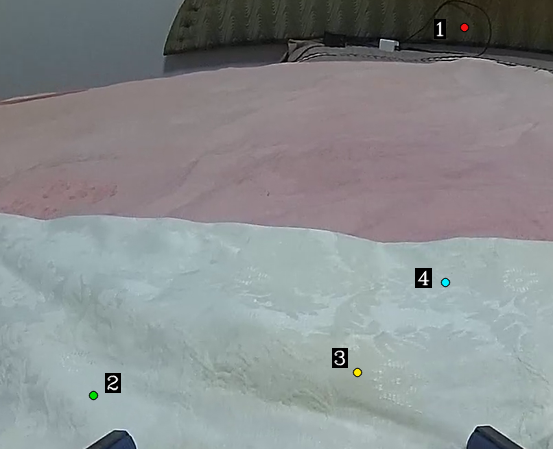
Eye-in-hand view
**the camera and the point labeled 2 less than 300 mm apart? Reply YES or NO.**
YES.

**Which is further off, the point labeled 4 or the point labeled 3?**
The point labeled 4.

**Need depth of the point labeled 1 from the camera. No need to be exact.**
Roughly 1465 mm.

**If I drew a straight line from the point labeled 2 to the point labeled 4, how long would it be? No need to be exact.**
Roughly 142 mm.

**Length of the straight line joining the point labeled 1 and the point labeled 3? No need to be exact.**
Roughly 1579 mm.

